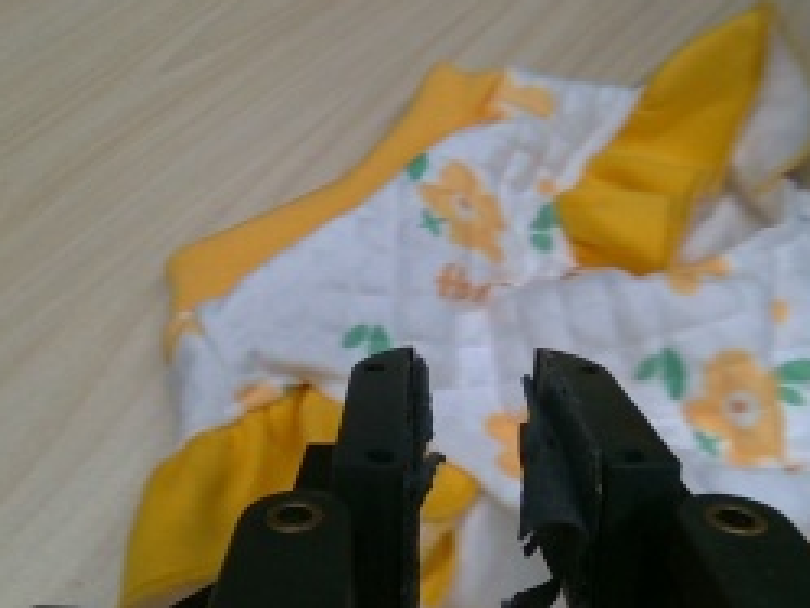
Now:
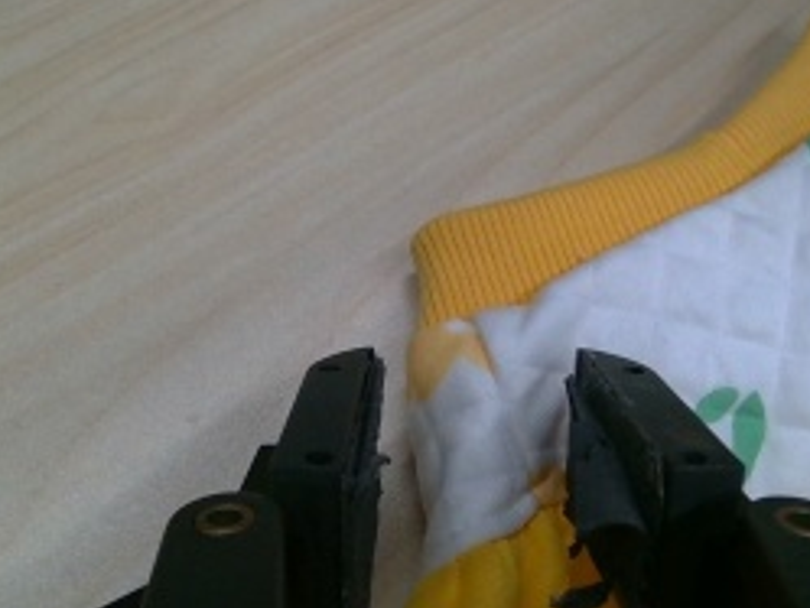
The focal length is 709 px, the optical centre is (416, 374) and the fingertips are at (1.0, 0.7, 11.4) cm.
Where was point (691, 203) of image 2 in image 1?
[331, 215]
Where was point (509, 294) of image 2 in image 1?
[216, 290]
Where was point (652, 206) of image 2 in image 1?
[310, 221]
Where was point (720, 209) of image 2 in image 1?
[347, 216]
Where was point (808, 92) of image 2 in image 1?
[415, 132]
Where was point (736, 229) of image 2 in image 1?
[358, 226]
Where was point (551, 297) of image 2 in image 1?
[240, 288]
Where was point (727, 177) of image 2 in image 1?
[358, 195]
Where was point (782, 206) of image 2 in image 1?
[386, 208]
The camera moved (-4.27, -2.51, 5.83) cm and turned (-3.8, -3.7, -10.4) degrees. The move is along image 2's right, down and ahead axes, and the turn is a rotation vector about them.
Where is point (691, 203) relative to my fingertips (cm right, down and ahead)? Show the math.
Match in image 1: (331, 215)
Lens distortion: small
Corrected for the turn = (331, 215) rotated by (3.8, 3.7, 10.4) degrees = (411, 157)
Parallax in x = 411 − 691 = -280 px
Pixels from centre = 411 − 416 = -5 px
Depth = (focal length × move right − pixels from centre × move ahead) ÷ parallax = (709 × (-4.27) − (-5) × 5.83) ÷ (-280) = (-3027.43 − (-29.15)) ÷ (-280) = -2998.28 ÷ (-280) = 10.7 cm
Right of the camera = (x − centre x) × depth ÷ focal length = (691 − 416) × 10.7 ÷ 709 = 4.2 cm
Down from the camera = (y − centre y) × depth ÷ focal length = (203 − 374) × 10.7 ÷ 709 = -2.6 cm
From the fingertips = (right, down, depth) − fingertips = (4.2, -2.6, 10.7) − (1.0, 0.7, 11.4) = (3.2, -3.3, -0.7) cm
Between the fingers? no
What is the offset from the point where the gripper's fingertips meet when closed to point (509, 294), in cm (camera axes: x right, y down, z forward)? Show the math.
Match in image 1: (216, 290)
Lens distortion: small
Corrected for the turn = (216, 290) rotated by (3.8, 3.7, 10.4) degrees = (285, 213)
Parallax in x = 285 − 509 = -224 px
Pixels from centre = 285 − 416 = -131 px
Depth = (focal length × move right − pixels from centre × move ahead) ÷ parallax = (709 × (-4.27) − (-131) × 5.83) ÷ (-224) = (-3027.43 − (-763.73)) ÷ (-224) = -2263.7 ÷ (-224) = 10.1 cm
Right of the camera = (x − centre x) × depth ÷ focal length = (509 − 416) × 10.1 ÷ 709 = 1.3 cm
Down from the camera = (y − centre y) × depth ÷ focal length = (294 − 374) × 10.1 ÷ 709 = -1.1 cm
From the fingertips = (right, down, depth) − fingertips = (1.3, -1.1, 10.1) − (1.0, 0.7, 11.4) = (0.3, -1.8, -1.3) cm
Between the fingers? no
